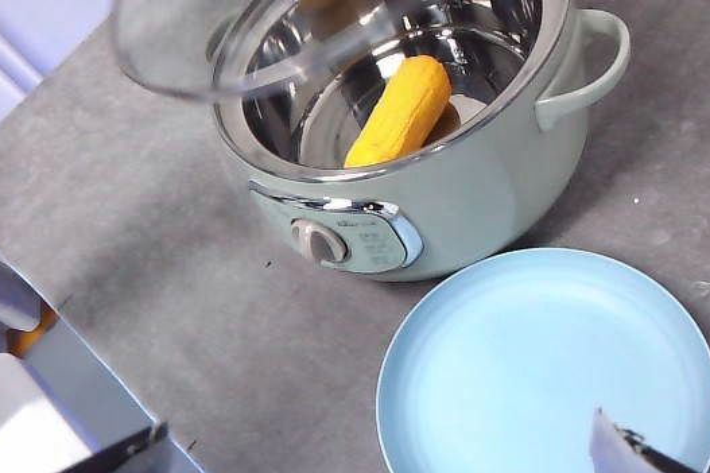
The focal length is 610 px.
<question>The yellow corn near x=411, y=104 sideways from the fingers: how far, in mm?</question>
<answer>Right by 17 millimeters</answer>
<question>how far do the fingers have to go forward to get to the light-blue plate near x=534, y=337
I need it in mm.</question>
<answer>255 millimeters</answer>
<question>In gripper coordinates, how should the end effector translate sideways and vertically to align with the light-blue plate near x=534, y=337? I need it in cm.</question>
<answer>Right by 9.7 centimeters; down by 8.3 centimeters</answer>
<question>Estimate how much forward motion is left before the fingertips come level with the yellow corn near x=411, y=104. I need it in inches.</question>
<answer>12.6 inches</answer>
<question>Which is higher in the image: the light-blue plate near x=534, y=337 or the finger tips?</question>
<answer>The light-blue plate near x=534, y=337</answer>
